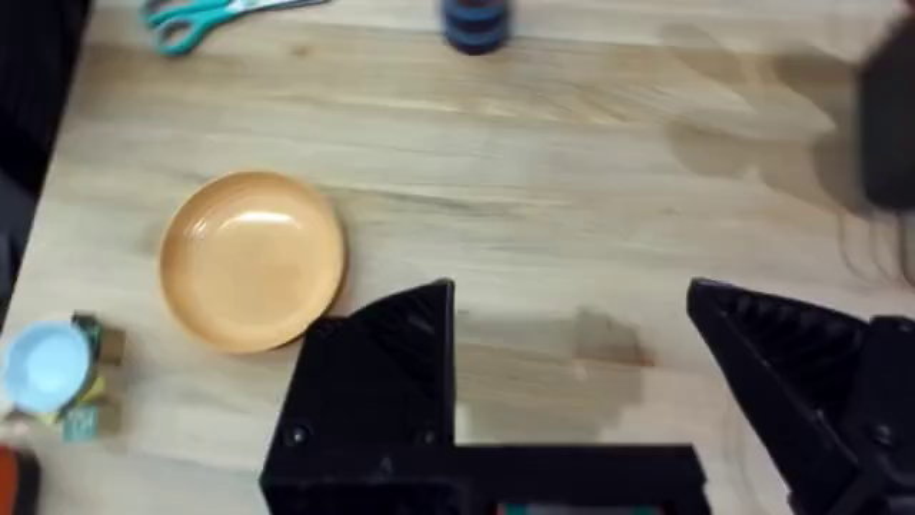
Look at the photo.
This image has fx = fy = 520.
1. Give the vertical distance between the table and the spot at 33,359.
Around 2.0 in
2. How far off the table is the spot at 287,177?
Around 1.0 in
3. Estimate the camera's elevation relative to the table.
Around 19.2 in
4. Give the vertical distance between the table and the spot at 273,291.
Around 0.0 in
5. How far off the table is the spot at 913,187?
Around 3.2 in
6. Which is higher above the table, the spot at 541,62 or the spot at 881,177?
The spot at 881,177
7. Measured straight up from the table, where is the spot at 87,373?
Around 2.0 in
